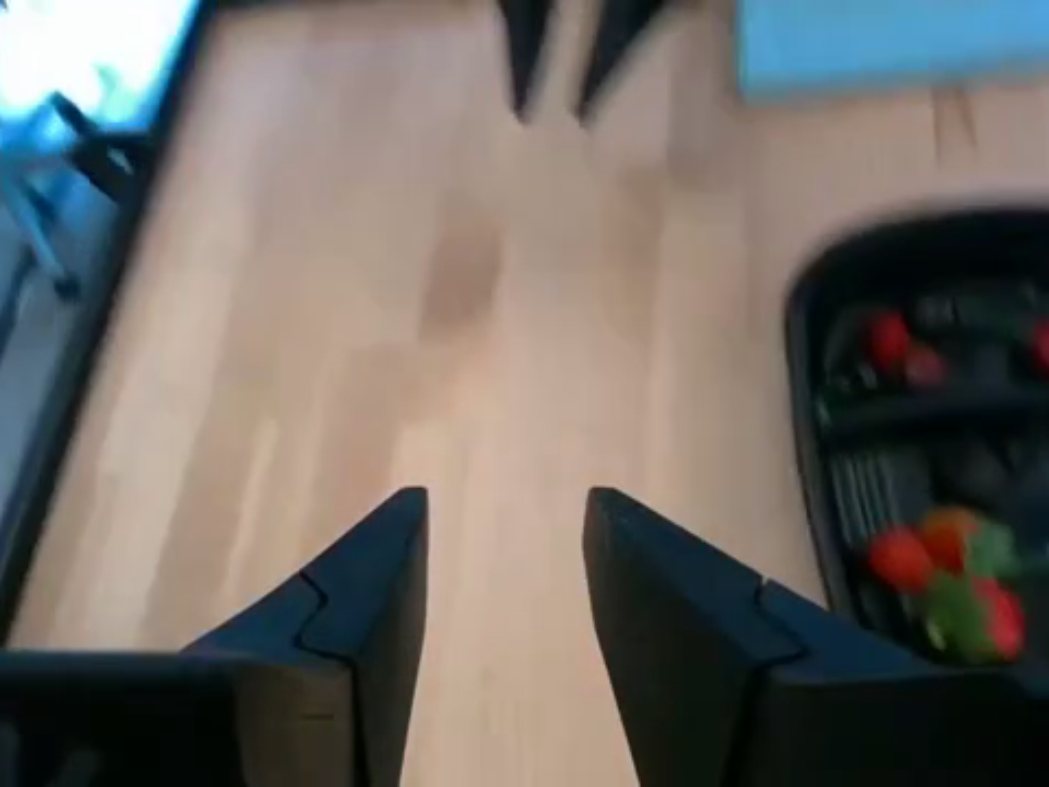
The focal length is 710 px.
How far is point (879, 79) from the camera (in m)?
0.430
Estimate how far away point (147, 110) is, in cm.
59.8
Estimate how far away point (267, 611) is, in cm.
6.8
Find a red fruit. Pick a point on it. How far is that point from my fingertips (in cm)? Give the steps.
Where the fingertips would meet: at (511, 525), depth: about 11.0 cm
Red fruit: at (899, 558), depth: about 32.0 cm
Ahead = object depth - fingertip depth = 32.0 - 11.0 = 21.0 cm
Right of the fingertips: about 19.7 cm
Down from the fingertips: about 5.3 cm
Total distance = sqrt(ahead^2 + right^2 + down^2) = sqrt(21.0^2 + 19.7^2 + 5.3^2) = 29.3 cm
